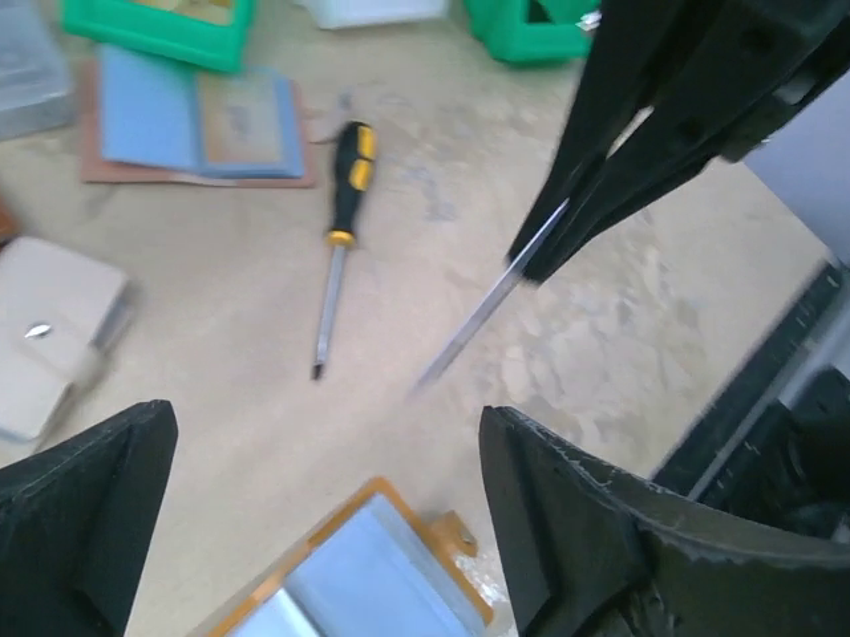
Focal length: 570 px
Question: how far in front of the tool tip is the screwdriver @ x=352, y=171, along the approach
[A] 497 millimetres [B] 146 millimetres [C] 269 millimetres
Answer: [C]

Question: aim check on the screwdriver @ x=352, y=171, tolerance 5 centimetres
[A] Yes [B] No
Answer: [B]

